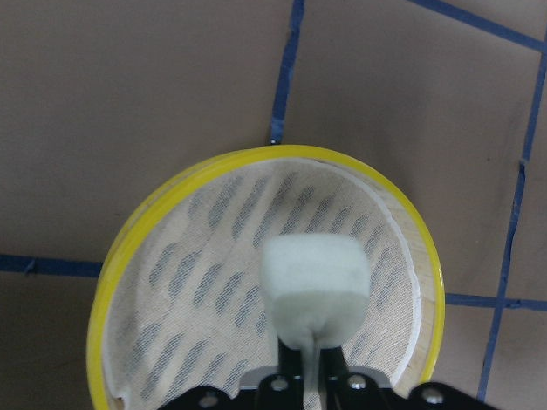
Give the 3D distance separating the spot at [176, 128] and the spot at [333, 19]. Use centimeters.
About 13.6 centimeters
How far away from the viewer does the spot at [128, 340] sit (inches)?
About 9.2 inches
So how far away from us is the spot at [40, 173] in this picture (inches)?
About 9.8 inches
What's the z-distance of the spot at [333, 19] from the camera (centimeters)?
About 29.1 centimeters
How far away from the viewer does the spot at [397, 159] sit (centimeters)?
About 32.4 centimeters
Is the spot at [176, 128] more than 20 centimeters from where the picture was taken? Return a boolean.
True
